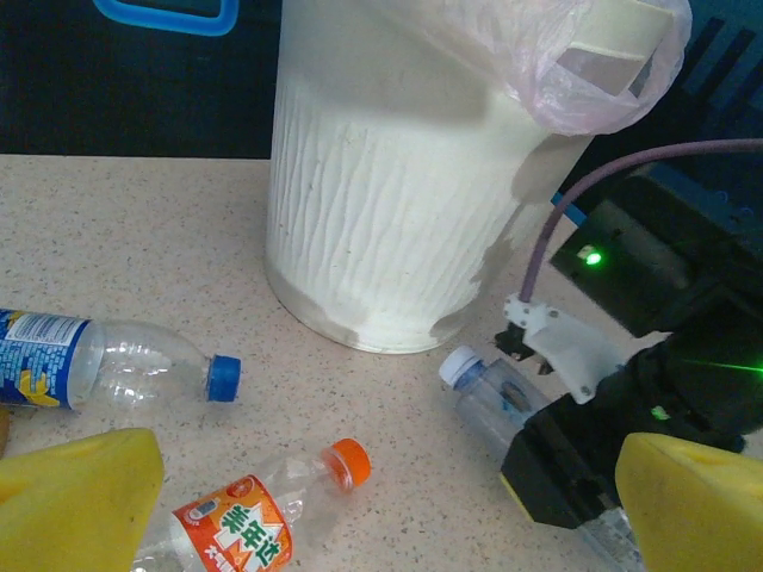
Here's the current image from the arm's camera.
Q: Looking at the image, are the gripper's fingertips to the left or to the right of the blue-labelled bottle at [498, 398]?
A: Left
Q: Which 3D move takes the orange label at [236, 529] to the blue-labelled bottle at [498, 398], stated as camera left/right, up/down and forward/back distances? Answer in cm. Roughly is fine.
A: Right 16 centimetres, up 4 centimetres and forward 12 centimetres
